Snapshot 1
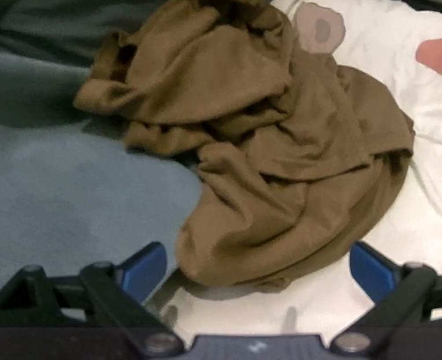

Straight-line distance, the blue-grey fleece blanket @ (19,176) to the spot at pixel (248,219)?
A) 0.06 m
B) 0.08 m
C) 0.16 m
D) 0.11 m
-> C) 0.16 m
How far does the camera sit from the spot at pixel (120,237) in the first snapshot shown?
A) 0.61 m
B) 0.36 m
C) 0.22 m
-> C) 0.22 m
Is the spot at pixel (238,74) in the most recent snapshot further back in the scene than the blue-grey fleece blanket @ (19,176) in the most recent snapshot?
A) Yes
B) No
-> A) Yes
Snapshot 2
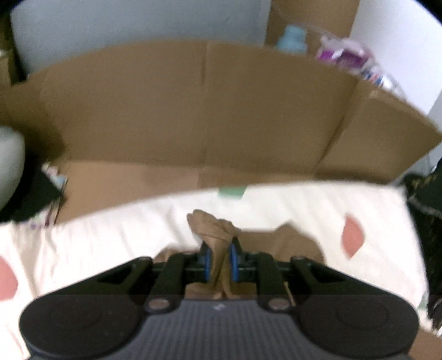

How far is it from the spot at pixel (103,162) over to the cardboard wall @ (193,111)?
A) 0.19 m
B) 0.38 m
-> A) 0.19 m
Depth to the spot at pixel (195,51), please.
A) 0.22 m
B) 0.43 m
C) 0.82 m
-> A) 0.22 m
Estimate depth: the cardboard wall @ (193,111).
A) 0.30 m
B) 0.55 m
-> A) 0.30 m
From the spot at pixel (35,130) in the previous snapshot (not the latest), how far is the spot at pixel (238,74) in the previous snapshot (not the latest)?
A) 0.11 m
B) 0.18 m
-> B) 0.18 m
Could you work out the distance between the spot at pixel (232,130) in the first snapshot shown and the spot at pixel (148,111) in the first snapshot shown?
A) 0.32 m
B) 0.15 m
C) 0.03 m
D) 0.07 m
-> D) 0.07 m
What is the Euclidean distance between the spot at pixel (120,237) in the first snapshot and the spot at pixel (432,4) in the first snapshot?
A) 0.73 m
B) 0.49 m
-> B) 0.49 m
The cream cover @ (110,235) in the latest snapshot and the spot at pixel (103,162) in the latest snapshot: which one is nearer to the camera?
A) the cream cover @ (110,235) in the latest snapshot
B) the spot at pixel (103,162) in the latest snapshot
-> A) the cream cover @ (110,235) in the latest snapshot
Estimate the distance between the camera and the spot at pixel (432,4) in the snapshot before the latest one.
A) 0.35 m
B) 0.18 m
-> A) 0.35 m
